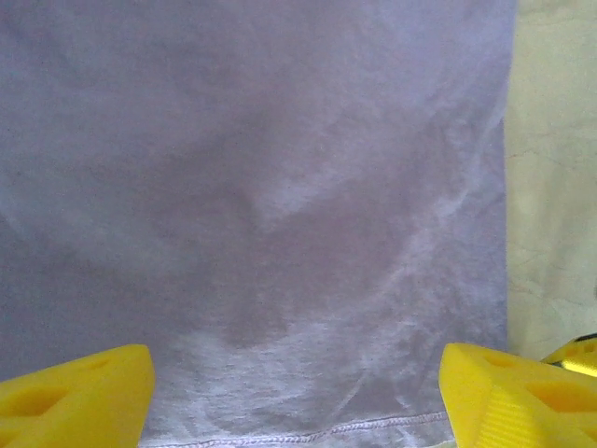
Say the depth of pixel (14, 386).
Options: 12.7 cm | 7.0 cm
7.0 cm
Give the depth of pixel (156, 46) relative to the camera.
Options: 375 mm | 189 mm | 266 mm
189 mm
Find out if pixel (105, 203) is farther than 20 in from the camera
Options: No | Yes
No
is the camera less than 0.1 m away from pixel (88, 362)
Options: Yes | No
Yes
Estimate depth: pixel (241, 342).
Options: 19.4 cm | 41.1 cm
19.4 cm
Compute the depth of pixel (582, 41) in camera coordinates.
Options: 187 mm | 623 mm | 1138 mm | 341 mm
341 mm
